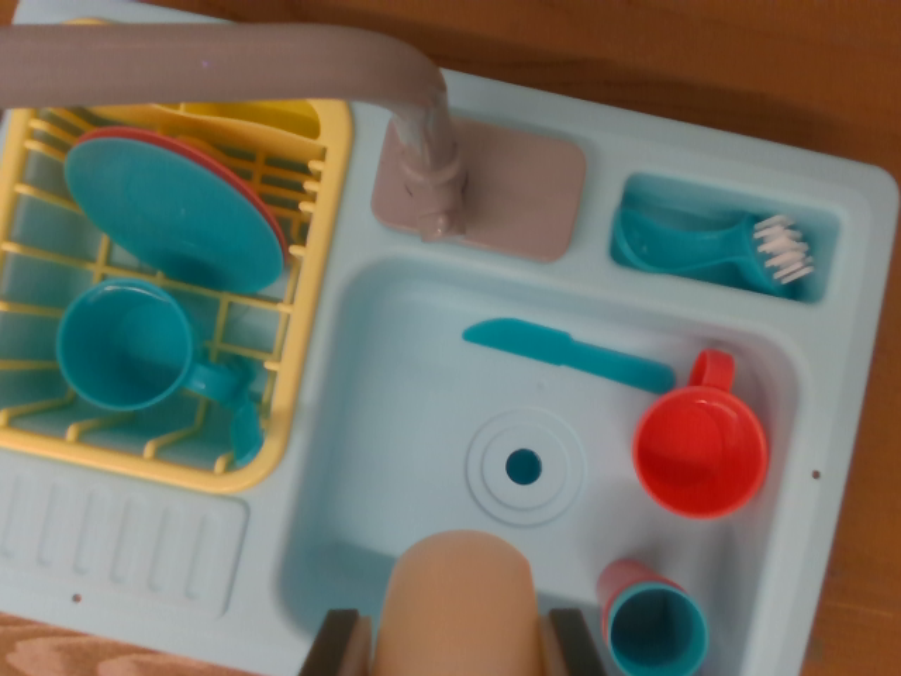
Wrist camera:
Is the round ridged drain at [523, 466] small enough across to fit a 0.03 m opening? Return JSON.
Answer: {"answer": false}
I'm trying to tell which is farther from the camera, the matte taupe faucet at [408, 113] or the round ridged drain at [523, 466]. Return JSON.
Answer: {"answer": "round ridged drain"}
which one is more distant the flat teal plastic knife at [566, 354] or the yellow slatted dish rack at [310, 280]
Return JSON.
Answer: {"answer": "flat teal plastic knife"}
